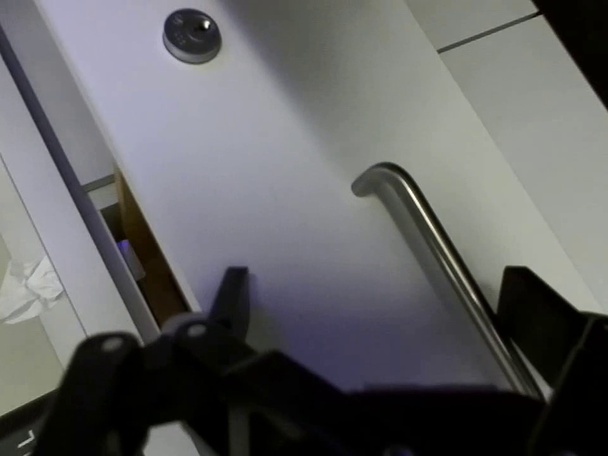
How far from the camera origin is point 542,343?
13.6 cm

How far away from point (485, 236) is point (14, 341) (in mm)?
986

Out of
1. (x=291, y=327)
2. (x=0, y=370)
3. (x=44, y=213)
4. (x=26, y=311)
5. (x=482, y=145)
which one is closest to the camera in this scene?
(x=291, y=327)

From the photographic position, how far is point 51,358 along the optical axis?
3.030ft

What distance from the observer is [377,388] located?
16.2 cm

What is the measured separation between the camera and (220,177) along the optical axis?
170 mm

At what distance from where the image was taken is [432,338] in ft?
0.56

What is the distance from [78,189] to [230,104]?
31.0 cm

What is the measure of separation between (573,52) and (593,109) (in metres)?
0.13

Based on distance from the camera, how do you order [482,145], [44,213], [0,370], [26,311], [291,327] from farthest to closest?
[0,370] → [26,311] → [44,213] → [482,145] → [291,327]

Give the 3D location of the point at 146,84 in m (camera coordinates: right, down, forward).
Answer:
(-0.058, -0.053, 0.170)

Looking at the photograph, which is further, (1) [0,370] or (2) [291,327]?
(1) [0,370]

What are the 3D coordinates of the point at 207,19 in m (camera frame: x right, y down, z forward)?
(-0.037, -0.080, 0.177)

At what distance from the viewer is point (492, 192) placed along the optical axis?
20.6 cm

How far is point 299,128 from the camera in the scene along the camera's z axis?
184 millimetres

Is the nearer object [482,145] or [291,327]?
[291,327]

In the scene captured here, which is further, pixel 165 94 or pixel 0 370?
pixel 0 370

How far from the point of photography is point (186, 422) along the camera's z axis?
114 millimetres

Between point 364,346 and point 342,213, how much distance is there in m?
0.05

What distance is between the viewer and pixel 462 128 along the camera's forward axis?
21.1cm

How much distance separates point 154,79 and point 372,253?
0.342ft

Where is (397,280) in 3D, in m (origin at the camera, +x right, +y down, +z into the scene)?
(0.035, 0.020, 0.175)

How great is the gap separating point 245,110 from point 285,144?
0.02m
